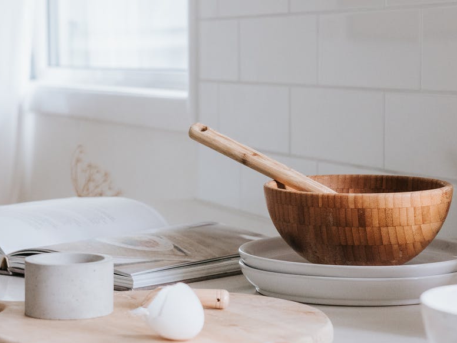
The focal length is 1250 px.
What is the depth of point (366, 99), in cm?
163.4
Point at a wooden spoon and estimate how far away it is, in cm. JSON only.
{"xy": [255, 160], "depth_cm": 127.7}
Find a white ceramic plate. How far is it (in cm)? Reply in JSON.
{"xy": [298, 264], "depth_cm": 122.6}
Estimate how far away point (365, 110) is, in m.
1.638
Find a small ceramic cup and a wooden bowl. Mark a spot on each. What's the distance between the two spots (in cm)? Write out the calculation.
Small ceramic cup: at (69, 285), depth ≈ 111.0 cm
Wooden bowl: at (360, 217), depth ≈ 121.3 cm
Difference in the image plane ≈ 27.4 cm
Depth difference = 121.3 − 111.0 = 10.3 cm
Total distance = √(difference in the image plane² + depth difference²) = √(27.4² + 10.3²) = 29.3 cm
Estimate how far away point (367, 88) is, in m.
1.629
